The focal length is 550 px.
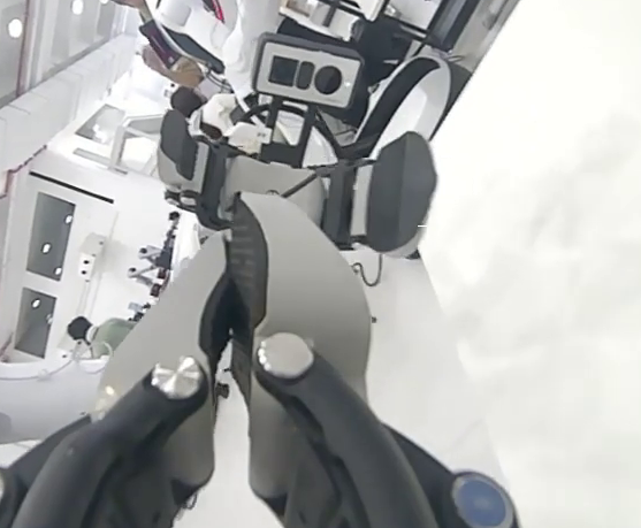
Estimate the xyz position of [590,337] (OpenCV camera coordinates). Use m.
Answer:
(0.150, 0.040, 0.323)

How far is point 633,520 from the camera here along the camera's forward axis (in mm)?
267

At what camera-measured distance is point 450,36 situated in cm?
211.7

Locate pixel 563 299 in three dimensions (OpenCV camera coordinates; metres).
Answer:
(0.149, 0.020, 0.354)

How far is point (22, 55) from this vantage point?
498.0 cm

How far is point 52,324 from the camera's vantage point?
17.823 ft

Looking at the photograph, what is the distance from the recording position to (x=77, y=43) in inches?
225.44

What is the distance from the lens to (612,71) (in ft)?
1.25

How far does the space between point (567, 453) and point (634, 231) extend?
0.13 metres

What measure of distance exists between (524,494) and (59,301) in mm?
5925

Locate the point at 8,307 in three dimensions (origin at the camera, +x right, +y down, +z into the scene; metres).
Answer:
(-3.474, 0.479, 5.351)

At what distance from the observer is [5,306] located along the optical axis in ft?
17.53

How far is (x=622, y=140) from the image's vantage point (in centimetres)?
35.2

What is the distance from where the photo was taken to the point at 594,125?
0.38 m
